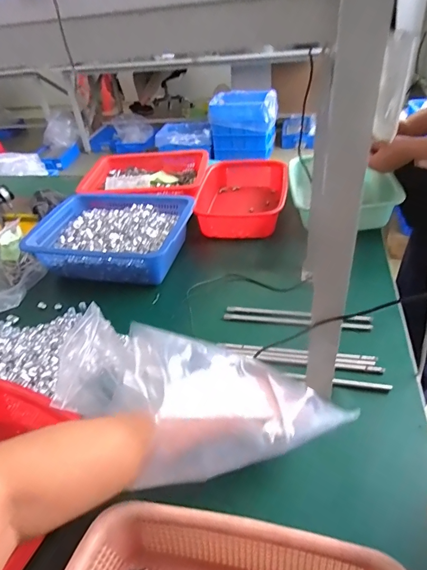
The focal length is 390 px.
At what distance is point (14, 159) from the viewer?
149.3 centimetres

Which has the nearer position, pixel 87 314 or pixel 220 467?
pixel 220 467

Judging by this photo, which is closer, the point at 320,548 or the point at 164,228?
the point at 320,548

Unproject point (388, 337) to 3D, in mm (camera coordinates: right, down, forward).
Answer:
(274, 82, 610)

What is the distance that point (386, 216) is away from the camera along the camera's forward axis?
0.81 m

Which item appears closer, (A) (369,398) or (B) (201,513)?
(B) (201,513)

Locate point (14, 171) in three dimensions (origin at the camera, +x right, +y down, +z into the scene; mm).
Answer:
(-769, -437, 1498)

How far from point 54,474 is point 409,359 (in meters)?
0.49

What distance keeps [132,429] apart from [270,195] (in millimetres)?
829

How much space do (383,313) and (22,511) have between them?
56.9 cm

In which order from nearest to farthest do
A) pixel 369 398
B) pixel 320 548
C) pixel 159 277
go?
pixel 320 548
pixel 369 398
pixel 159 277

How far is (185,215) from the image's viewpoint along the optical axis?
30.69 inches

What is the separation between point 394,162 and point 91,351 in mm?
711

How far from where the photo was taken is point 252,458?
15.58 inches

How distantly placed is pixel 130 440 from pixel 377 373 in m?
0.37

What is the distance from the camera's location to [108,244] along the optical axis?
0.79 m

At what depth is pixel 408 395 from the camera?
520 millimetres

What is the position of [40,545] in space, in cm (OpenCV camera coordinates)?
(-18.6, 28.0, 41.7)

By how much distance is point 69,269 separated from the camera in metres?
0.78

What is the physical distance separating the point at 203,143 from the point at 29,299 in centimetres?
230.4

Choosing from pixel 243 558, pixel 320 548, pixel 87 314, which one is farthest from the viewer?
pixel 87 314

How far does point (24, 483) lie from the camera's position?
30.5 centimetres

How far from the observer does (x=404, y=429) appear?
1.611 feet
